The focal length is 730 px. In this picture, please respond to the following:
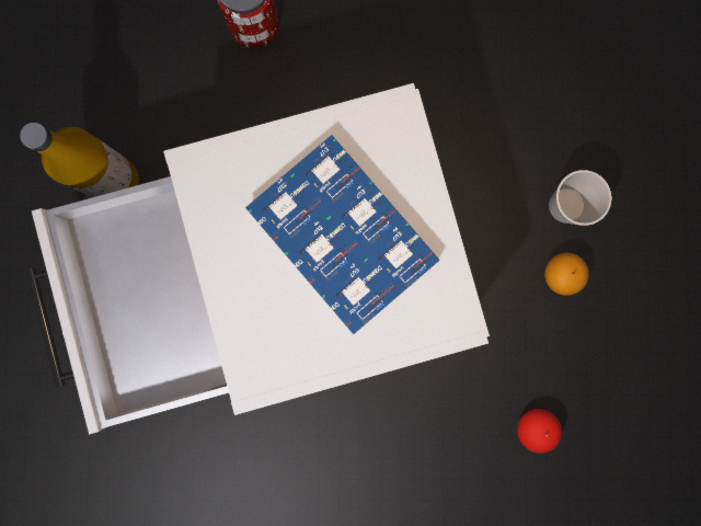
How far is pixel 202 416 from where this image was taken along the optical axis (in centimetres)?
112.0

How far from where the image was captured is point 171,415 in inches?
44.08

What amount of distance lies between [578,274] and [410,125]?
0.38 metres

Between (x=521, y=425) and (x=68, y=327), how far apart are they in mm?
649

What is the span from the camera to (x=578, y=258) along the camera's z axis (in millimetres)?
1094

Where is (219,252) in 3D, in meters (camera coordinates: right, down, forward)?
(-0.157, -0.012, 0.878)

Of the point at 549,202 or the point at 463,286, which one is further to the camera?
the point at 549,202

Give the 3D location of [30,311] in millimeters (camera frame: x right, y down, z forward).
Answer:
(-493, 75, 1125)

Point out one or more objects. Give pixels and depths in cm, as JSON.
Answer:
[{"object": "bottle", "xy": [80, 160], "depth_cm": 92.4}, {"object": "book", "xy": [342, 233], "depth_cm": 85.5}, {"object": "cup", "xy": [581, 198], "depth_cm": 114.3}]

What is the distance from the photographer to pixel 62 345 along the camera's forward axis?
1123 millimetres

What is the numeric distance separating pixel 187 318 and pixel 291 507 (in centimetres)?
36.4

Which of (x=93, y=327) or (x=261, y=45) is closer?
(x=93, y=327)

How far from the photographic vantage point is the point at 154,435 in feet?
3.67

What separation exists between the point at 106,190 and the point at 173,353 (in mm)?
264

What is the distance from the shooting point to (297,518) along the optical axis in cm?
111.4

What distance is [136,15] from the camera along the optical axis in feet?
3.78

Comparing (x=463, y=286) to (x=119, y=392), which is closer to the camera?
(x=463, y=286)

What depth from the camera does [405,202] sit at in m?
0.88
